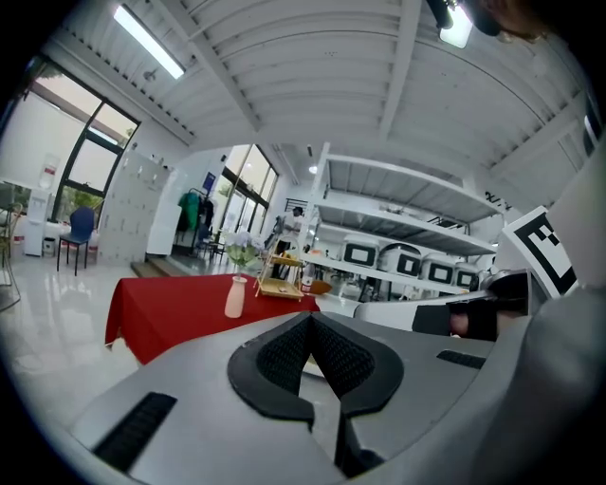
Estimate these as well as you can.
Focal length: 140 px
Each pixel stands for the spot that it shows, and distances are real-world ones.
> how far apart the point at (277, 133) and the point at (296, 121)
0.34 m
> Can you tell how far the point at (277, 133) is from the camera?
1.87 m
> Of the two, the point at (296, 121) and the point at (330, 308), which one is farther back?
The point at (296, 121)
